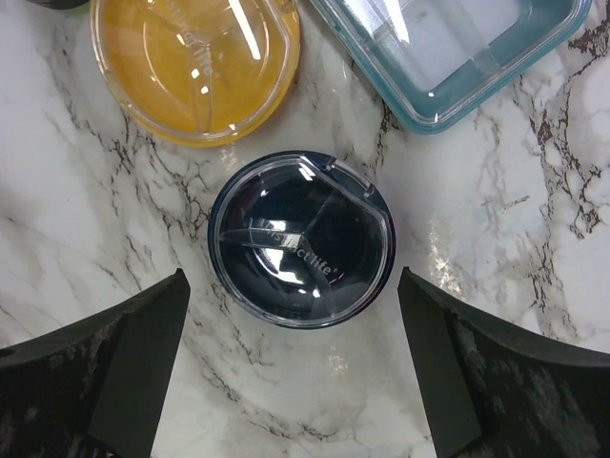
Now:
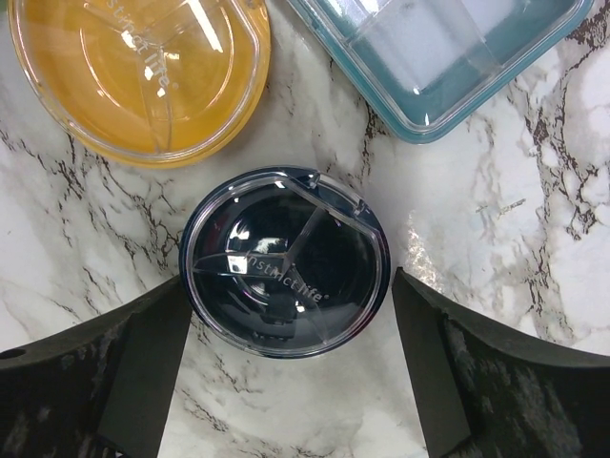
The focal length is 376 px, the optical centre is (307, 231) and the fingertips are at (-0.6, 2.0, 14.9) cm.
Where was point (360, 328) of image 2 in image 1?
[366, 304]
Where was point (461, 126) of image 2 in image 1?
[468, 123]
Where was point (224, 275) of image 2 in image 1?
[246, 245]
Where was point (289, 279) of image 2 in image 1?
[303, 251]
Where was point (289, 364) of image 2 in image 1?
[299, 340]
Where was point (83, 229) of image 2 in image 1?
[129, 201]
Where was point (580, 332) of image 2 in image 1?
[584, 332]
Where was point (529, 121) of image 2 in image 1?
[533, 122]
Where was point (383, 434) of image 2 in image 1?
[386, 419]
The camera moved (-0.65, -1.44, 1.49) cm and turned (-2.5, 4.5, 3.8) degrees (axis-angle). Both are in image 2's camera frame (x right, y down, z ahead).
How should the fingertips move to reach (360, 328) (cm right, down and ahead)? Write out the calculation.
Same point in image 1: (366, 304)
Lens distortion: small
With the camera's turn undone = (366, 304) rotated by (2.5, -4.5, -3.8) degrees = (340, 283)
Parallax in y = 283 - 328 = -45 px
Pixels from centre = 283 - 231 = 52 px
Depth = (focal length × move down - pixels from centre × move ahead) / parallax = (376 × (-1.44) - 52 × 1.49) / (-45) = (-541.44 - 77.48) / (-45) = -618.92 / (-45) = 13.8 cm
Right of the camera = (x - centre x) × depth / focal length = (360 - 307) × 13.8 / 376 = 1.9 cm
Down from the camera = (y - centre y) × depth / focal length = (328 - 231) × 13.8 / 376 = 3.6 cm
Offset = (right, down, depth) - fingertips = (1.9, 3.6, 13.8) - (-0.6, 2.0, 14.9) = (2.5, 1.6, -1.1) cm
Between the fingers? maybe
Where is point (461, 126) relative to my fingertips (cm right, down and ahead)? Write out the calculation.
Same point in image 1: (468, 123)
Lens distortion: small
With the camera's turn undone = (468, 123) rotated by (2.5, -4.5, -3.8) degrees = (428, 99)
Parallax in x = 428 - 461 = -33 px
Pixels from centre = 428 - 307 = 121 px
Depth = (focal length × move right - pixels from centre × move ahead) / parallax = (376 × (-0.65) - 121 × 1.49) / (-33) = (-244.4 - 180.29) / (-33) = -424.69 / (-33) = 12.9 cm
Right of the camera = (x - centre x) × depth / focal length = (461 - 307) × 12.9 / 376 = 5.3 cm
Down from the camera = (y - centre y) × depth / focal length = (126 - 231) × 12.9 / 376 = -3.6 cm
Offset = (right, down, depth) - fingertips = (5.3, -3.6, 12.9) - (-0.6, 2.0, 14.9) = (5.9, -5.6, -2.0) cm
Between the fingers? no
